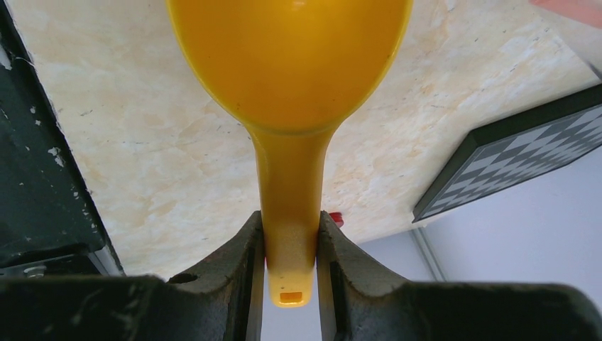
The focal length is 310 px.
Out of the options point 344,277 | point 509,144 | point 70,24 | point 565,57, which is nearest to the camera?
point 344,277

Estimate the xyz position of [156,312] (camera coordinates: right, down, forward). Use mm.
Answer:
(-16, 16, 34)

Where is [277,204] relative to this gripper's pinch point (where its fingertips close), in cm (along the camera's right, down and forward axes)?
(-0.4, -0.9, -4.1)

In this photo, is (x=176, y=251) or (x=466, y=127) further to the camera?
(x=176, y=251)

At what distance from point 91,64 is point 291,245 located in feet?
0.34

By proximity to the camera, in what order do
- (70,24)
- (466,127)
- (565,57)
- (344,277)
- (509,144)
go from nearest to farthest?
(344,277) → (70,24) → (565,57) → (466,127) → (509,144)

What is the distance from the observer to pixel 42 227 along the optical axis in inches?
7.97

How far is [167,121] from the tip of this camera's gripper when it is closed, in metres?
0.08

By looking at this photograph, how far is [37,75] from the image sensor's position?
112 mm

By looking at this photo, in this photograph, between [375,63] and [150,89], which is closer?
[375,63]

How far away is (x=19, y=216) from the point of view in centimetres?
18.2

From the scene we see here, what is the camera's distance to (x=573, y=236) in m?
0.57

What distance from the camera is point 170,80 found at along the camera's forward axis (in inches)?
5.25

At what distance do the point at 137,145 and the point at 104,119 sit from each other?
0.03m

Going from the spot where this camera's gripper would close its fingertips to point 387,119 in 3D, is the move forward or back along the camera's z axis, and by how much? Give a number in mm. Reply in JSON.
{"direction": "forward", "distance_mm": 80}

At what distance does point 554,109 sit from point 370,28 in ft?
1.05

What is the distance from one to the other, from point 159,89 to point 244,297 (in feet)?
0.34

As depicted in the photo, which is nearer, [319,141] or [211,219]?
[319,141]

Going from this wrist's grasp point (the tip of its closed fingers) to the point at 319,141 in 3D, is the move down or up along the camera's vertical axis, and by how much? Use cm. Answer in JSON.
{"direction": "up", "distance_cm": 3.0}

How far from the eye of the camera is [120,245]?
27.8 cm

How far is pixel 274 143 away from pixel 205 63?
28mm

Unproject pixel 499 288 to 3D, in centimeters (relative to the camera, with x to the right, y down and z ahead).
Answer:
(2.2, 1.3, 3.4)

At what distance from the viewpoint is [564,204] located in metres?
0.58

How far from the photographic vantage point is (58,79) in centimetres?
11.6

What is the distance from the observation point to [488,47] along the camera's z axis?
18.7 centimetres

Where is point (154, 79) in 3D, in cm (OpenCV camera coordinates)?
(-6.2, -4.0, 13.0)

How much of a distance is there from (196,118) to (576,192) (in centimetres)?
69.8
